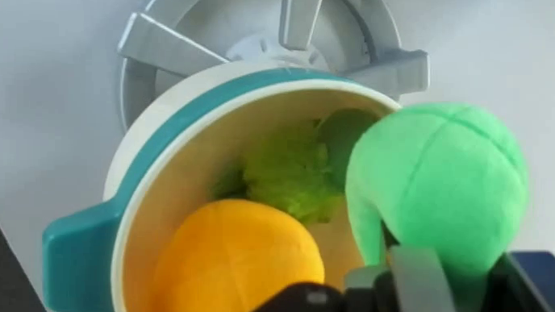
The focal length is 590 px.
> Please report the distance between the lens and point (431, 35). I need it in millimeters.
292 mm
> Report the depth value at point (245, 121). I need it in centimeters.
20.3 cm
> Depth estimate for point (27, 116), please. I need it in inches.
9.5 in
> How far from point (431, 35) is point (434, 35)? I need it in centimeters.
0.2 cm
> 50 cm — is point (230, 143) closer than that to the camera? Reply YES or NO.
YES
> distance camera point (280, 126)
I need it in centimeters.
21.9 cm
